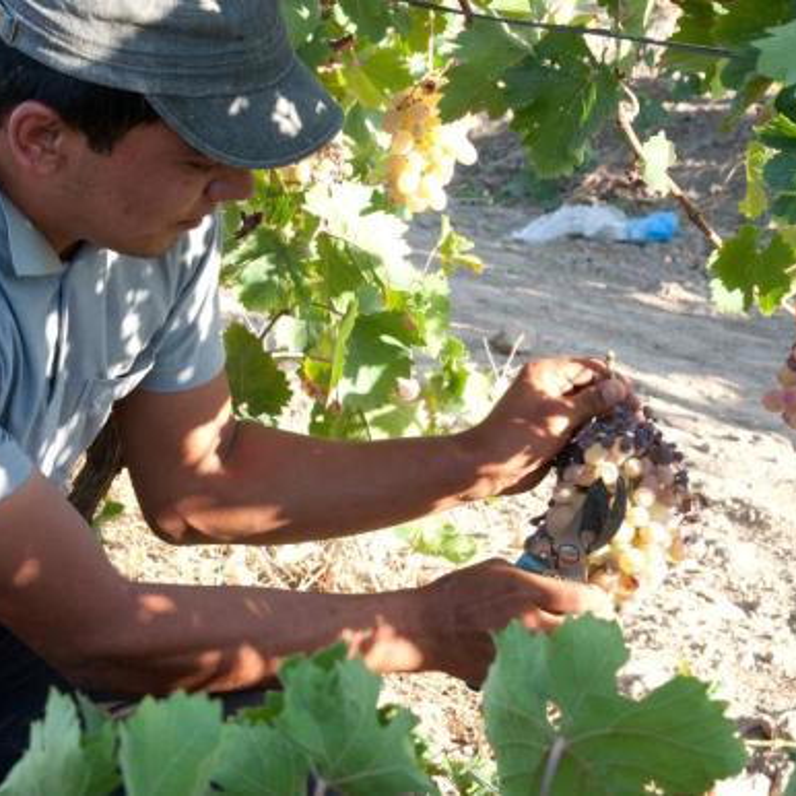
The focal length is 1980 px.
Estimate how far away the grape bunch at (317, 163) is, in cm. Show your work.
Edges: (276, 179), (348, 138)
Real size ≈ 14.6 cm
Apparent size = √((348 − 276)² + (179 − 138)²) = 83 px
Depth = focal length × real size ÷ apparent size = 1980 × 14.6 ÷ 83 = 348.3 cm
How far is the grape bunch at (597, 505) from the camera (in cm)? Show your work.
Edges: (645, 406), (579, 581)
Real size ≈ 23.0 cm
Apparent size = √((645 − 579)² + (581 − 406)²) = 187 px
Depth = focal length × real size ÷ apparent size = 1980 × 23.0 ÷ 187 = 243.5 cm
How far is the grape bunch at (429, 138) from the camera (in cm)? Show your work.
Edges: (429, 78), (429, 211)
Real size ≈ 24.1 cm
Apparent size = 211 − 78 = 133 px
Depth = focal length × real size ÷ apparent size = 1980 × 24.1 ÷ 133 = 358.8 cm
